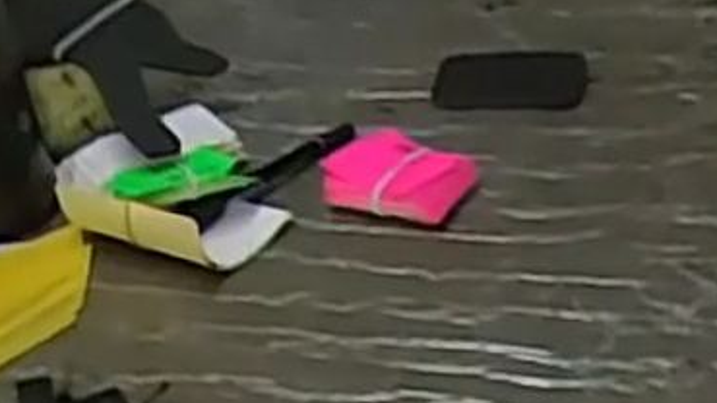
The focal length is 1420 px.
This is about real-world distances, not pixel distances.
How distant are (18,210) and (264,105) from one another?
166 mm

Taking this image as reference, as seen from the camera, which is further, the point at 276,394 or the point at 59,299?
the point at 59,299

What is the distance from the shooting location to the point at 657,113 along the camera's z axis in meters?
0.783

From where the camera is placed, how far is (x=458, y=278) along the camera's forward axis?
0.673 m

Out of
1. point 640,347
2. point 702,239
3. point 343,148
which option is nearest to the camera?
point 640,347

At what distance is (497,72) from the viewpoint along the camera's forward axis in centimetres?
84.7

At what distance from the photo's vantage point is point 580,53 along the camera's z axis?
33.57 inches

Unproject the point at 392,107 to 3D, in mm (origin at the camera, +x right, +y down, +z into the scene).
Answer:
(20, -54, 822)

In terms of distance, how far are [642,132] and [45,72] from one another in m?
0.324

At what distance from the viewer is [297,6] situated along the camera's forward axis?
0.965m

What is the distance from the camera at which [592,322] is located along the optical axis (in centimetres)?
63.0

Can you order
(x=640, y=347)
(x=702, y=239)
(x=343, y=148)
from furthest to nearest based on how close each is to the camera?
(x=343, y=148) > (x=702, y=239) > (x=640, y=347)

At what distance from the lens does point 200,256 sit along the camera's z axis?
0.698 m

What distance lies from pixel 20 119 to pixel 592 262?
0.319 metres

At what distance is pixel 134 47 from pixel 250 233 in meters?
0.154

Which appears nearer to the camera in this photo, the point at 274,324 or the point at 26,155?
the point at 274,324

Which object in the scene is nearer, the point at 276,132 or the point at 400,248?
the point at 400,248

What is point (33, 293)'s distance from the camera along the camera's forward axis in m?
0.691

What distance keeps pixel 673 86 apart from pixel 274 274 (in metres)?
0.270

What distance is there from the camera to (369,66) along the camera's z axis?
2.830 feet

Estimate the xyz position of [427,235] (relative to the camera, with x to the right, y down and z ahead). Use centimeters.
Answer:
(3.4, 1.7, 70.5)

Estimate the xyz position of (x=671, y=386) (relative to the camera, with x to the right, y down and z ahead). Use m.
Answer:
(0.130, 0.077, 0.589)

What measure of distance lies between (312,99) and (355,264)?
0.610 ft
